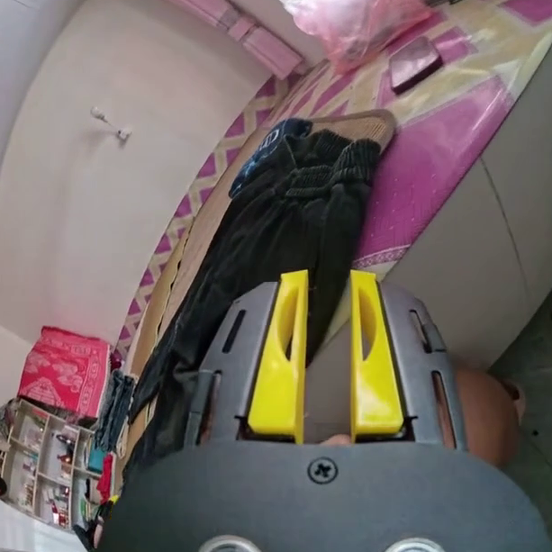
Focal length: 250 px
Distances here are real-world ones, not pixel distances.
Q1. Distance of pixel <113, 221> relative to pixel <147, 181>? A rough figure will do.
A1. 0.6 meters

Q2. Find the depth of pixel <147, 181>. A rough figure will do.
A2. 2.3 meters

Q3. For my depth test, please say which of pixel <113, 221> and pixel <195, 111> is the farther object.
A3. pixel <113, 221>

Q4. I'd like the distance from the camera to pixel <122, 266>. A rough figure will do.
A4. 2.7 meters

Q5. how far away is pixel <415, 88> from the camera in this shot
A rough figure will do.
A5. 0.3 meters

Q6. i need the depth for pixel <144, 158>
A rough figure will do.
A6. 2.2 meters

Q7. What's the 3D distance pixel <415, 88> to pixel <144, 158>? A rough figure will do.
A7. 2.6 meters

